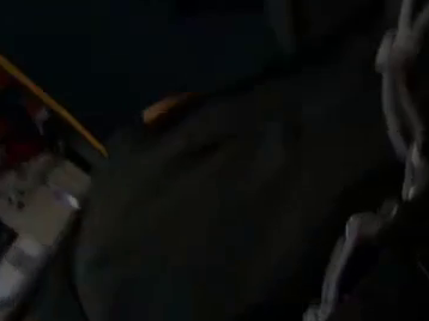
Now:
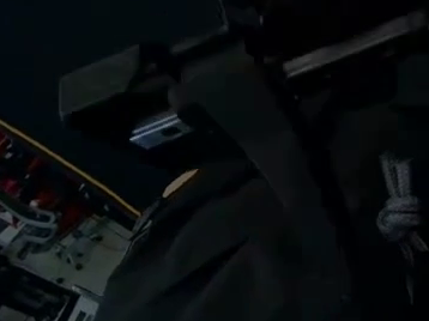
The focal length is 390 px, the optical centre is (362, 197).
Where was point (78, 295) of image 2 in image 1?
[16, 234]
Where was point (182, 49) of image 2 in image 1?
moved
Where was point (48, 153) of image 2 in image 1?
[9, 73]
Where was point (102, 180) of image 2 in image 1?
[66, 109]
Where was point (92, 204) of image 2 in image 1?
[45, 139]
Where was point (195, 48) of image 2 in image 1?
moved
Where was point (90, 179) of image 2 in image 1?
[53, 106]
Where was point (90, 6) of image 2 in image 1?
out of view
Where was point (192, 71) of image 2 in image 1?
moved
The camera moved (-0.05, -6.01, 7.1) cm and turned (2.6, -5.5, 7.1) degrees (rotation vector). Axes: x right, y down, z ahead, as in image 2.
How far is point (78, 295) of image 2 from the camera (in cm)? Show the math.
In image 1: (16, 234)
Lens distortion: too large to triangulate
Depth ≈ 326.4 cm
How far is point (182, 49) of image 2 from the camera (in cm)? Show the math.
In image 1: it moved, so can't triangulate
Depth ≈ 13.1 cm
